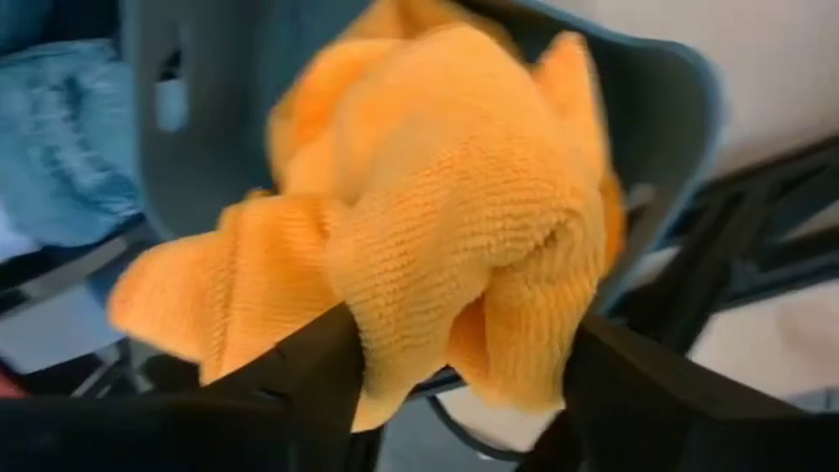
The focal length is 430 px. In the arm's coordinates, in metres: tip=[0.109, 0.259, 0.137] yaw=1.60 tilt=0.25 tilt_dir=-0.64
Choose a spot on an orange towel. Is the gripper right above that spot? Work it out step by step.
Orange towel: pixel (446, 283)
Spot straight below the gripper: (463, 310)
Offset right in the image ≈ -0.002 m
Offset up in the image ≈ 0.023 m
Image right, in the arm's axes = (cos(yaw), sin(yaw)) = (cos(1.60), sin(1.60)) = (-0.029, 1.000)
Image up, in the arm's axes = (-sin(yaw), cos(yaw)) = (-1.000, -0.029)
Move = offset right · image right + offset up · image up = -0.002 · (-0.029, 1.000) + 0.023 · (-1.000, -0.029) = (-0.023, -0.003) m
Target = tip + move = (0.109, 0.259) + (-0.023, -0.003) = (0.086, 0.256) m
Length of the move = √((-0.023)² + (-0.003)²) = 0.023 m
Lined up (within 0.02 m)? 0.023 ≥ 0.02, so no
